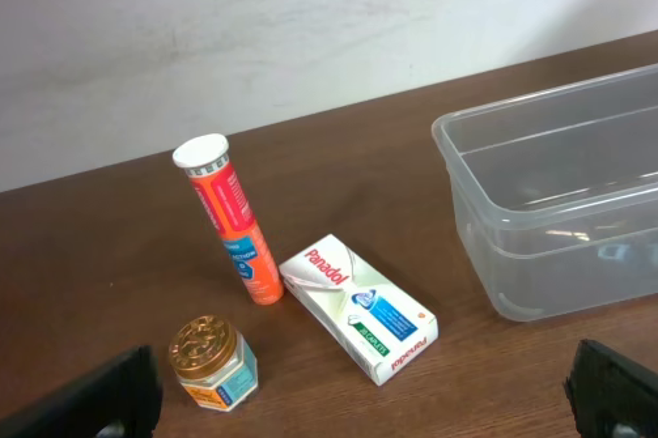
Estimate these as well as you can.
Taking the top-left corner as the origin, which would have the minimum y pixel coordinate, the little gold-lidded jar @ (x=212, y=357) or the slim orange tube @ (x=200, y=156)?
the slim orange tube
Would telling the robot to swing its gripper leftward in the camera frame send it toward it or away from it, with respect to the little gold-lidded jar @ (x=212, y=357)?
toward it
